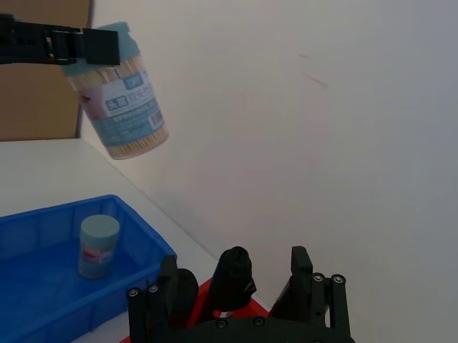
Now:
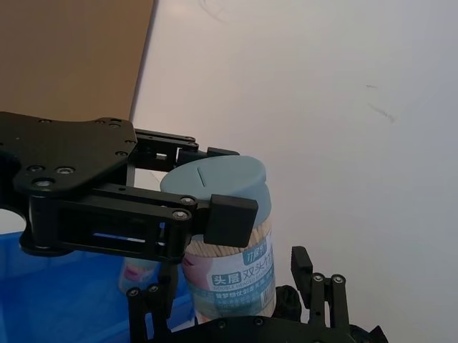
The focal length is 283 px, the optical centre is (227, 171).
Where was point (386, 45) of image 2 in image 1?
[313, 16]
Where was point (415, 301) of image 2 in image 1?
[353, 248]
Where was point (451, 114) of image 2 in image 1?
[370, 77]
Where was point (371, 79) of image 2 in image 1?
[303, 49]
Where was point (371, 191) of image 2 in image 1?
[311, 155]
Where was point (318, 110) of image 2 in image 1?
[259, 82]
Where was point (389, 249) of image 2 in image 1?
[329, 205]
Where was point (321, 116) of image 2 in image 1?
[262, 88]
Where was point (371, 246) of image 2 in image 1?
[314, 205]
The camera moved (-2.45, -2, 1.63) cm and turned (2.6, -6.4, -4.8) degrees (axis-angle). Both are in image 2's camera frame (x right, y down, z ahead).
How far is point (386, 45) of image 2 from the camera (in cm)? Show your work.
Match in image 1: (313, 16)
Lens distortion: small
With the camera's turn undone = (313, 16) rotated by (-2.6, 6.4, 4.8) degrees = (359, 35)
Shift in x = 359 - 386 = -27 px
Pixels from centre = 359 - 227 = 132 px
Depth = (focal length * move right - pixels from centre * move ahead) / shift = (283 * (-2.45) - 132 * 1.63) / (-27) = (-693.35 - 215.16) / (-27) = -908.51 / (-27) = 33.6 cm
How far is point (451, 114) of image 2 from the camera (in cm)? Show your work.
Match in image 1: (370, 77)
Lens distortion: small
With the camera's turn undone = (370, 77) rotated by (-2.6, 6.4, 4.8) degrees = (417, 99)
Shift in x = 417 - 451 = -34 px
Pixels from centre = 417 - 227 = 190 px
Depth = (focal length * move right - pixels from centre * move ahead) / shift = (283 * (-2.45) - 190 * 1.63) / (-34) = (-693.35 - 309.7) / (-34) = -1003.05 / (-34) = 29.5 cm
